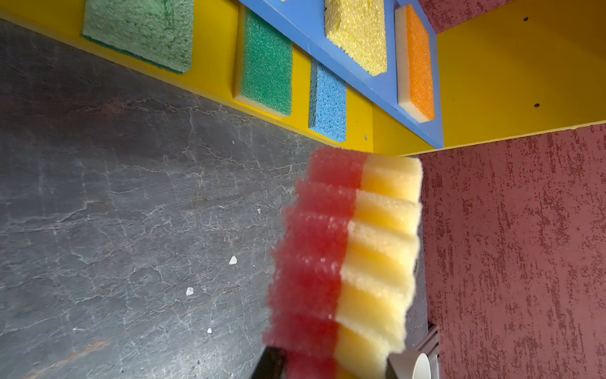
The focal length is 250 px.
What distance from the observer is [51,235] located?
190 millimetres

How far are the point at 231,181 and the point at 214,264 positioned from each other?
8.3cm

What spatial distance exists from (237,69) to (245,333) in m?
0.269

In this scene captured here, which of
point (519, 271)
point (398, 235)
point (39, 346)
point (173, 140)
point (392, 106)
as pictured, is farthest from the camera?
point (519, 271)

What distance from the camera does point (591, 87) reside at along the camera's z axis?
291mm

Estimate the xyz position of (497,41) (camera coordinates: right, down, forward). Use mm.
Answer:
(307, -218, 368)

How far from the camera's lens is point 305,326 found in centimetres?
7.1

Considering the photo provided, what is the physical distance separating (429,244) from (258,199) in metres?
0.639

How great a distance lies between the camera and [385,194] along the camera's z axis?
76 mm

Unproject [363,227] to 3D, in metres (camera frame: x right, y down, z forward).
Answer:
(0.017, 0.010, 0.071)

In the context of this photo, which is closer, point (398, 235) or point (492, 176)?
point (398, 235)

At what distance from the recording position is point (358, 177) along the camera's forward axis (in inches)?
3.09

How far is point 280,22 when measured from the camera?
0.165 m

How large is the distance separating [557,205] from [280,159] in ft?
2.203

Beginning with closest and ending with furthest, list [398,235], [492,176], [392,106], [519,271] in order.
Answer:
[398,235] → [392,106] → [519,271] → [492,176]

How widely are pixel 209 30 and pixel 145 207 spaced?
0.578 ft

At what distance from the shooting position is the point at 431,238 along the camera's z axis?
29.59 inches

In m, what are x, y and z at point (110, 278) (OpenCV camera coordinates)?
(-0.146, 0.064, 0.211)

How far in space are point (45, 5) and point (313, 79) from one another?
10.71 inches

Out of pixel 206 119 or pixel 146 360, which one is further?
pixel 206 119

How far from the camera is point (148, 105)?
236mm

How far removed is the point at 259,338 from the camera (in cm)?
30.1

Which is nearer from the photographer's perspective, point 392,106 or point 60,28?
point 60,28
